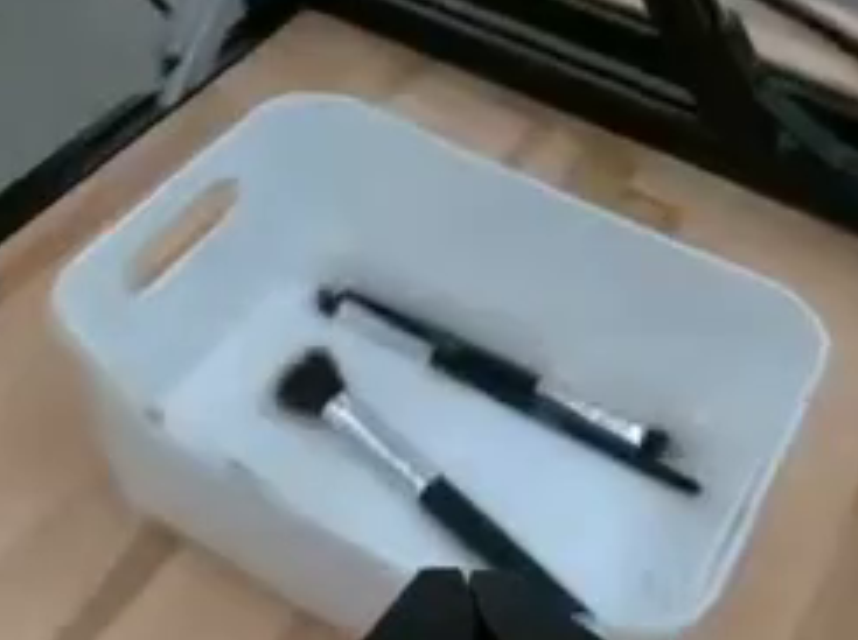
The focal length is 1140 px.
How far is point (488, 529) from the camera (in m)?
0.37
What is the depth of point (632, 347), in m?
0.38
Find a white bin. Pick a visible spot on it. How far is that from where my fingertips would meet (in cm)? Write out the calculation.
Where the fingertips would meet: pixel (473, 618), depth ≈ 10.9 cm
White bin: pixel (327, 201), depth ≈ 40.4 cm
Ahead = object depth - fingertip depth = 40.4 - 10.9 = 29.5 cm
Right of the fingertips ≈ -2.3 cm
Down from the fingertips ≈ -9.8 cm
Distance = √(ahead² + right² + down²) = √(29.5² + (-2.3)² + (-9.8)²) = 31.2 cm
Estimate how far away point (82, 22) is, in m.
2.08
